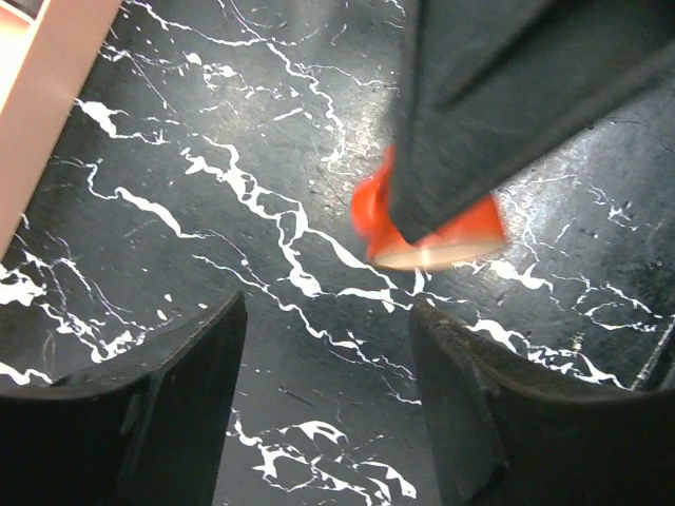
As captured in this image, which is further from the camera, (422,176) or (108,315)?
(108,315)

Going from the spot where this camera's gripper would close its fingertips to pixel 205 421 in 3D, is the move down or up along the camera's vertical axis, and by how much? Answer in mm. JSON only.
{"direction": "down", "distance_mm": 24}

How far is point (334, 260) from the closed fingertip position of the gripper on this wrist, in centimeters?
8.9

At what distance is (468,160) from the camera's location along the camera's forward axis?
94 mm

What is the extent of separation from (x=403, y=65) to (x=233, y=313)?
8.9 centimetres

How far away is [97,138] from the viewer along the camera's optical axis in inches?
9.92

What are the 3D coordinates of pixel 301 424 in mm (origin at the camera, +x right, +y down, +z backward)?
(-17, 100, -245)

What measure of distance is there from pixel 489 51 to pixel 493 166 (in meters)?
0.023

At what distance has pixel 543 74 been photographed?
3.20 inches

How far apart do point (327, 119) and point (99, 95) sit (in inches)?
5.59

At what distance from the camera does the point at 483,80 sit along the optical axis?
0.288 ft

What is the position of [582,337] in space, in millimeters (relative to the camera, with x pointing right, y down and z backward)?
(137, 45, -222)

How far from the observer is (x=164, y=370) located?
0.270 feet

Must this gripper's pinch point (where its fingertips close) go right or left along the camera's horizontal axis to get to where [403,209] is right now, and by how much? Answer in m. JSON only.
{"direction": "right", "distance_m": 0.021}

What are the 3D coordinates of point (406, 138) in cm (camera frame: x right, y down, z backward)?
(1.9, -2.8, -10.0)

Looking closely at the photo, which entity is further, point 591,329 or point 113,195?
point 113,195

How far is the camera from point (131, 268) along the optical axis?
25.3cm

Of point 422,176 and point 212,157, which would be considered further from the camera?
point 212,157

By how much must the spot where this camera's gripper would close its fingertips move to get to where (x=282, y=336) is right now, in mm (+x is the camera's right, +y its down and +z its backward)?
(-26, 29, -94)

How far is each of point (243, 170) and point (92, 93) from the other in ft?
0.354

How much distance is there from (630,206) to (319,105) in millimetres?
176

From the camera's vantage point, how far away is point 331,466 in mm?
244

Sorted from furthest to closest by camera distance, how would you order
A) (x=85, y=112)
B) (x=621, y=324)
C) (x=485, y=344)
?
(x=85, y=112), (x=621, y=324), (x=485, y=344)

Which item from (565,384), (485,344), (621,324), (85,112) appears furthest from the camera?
(85,112)

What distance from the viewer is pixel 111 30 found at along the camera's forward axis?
24.7 centimetres

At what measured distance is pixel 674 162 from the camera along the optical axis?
0.696 ft

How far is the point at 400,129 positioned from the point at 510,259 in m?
0.152
